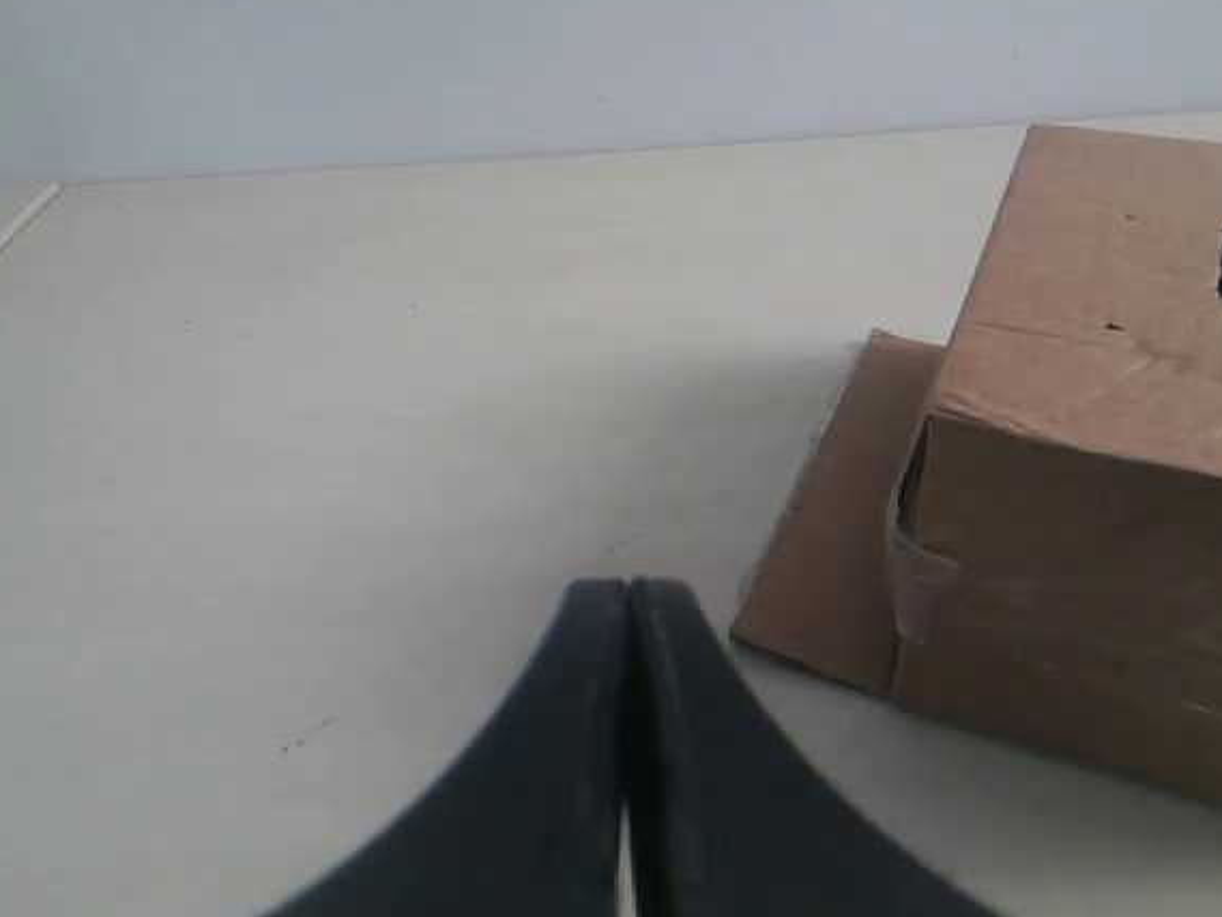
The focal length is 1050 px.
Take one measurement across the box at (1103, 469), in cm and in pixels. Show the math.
True span ≈ 21.3 cm
Opposite edges: (1020, 743), (1203, 145)
Span in pixels = sqrt((1203 - 1020)^2 + (743 - 145)^2) = 625 px
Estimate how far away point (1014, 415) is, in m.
0.262
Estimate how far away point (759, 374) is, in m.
0.464
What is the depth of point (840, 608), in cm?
35.1
